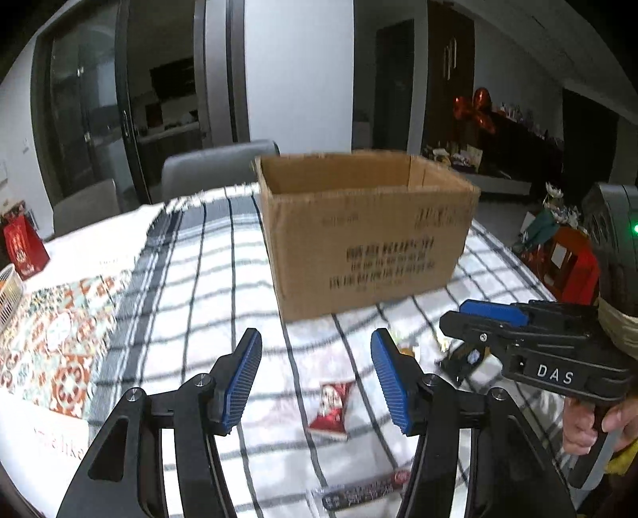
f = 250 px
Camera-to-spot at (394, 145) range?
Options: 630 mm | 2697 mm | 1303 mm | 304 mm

2697 mm

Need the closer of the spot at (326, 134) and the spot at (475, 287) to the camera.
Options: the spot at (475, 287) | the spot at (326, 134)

the spot at (475, 287)

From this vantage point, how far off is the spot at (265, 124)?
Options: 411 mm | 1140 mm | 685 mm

1140 mm

